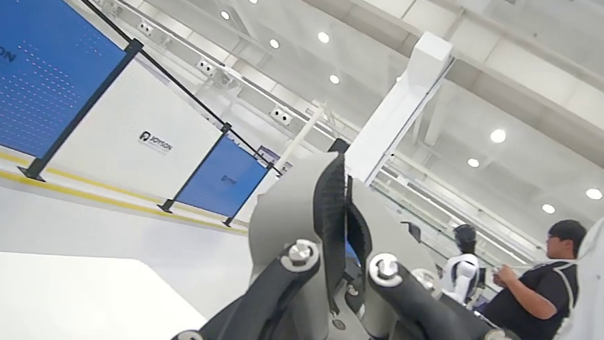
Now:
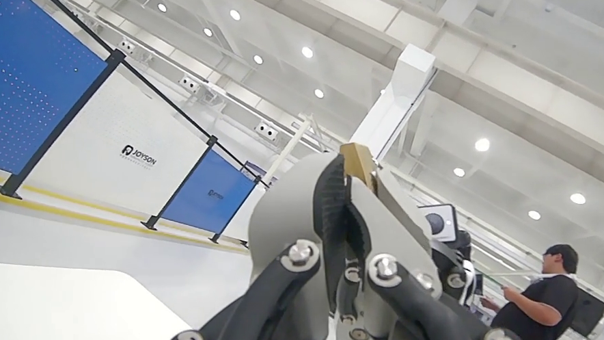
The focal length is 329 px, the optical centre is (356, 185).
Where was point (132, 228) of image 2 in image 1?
[148, 211]
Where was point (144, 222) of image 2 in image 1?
[160, 205]
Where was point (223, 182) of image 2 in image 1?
[237, 168]
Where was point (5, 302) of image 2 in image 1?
[31, 290]
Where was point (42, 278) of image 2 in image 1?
[63, 266]
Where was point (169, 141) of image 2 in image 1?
[185, 127]
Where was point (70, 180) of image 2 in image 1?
[91, 162]
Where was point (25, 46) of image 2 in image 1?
[48, 35]
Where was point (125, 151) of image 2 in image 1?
[142, 137]
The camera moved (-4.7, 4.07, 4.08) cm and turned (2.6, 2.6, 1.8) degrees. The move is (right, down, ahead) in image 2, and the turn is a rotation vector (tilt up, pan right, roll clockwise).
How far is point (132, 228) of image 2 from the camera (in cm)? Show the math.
Same point in image 1: (148, 211)
Lens distortion: small
Corrected for the turn = (148, 211) rotated by (-2.6, -2.6, -1.8) degrees = (127, 234)
Parallax in y = 234 - 228 = 6 px, too small to triangulate
Depth by eye ≈ 283.4 cm
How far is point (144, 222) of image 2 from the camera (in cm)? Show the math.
Same point in image 1: (160, 205)
Lens distortion: small
Corrected for the turn = (160, 205) rotated by (-2.6, -2.6, -1.8) degrees = (139, 227)
Parallax in x = 139 - 144 = -5 px, too small to triangulate
Depth by eye ≈ 316.2 cm
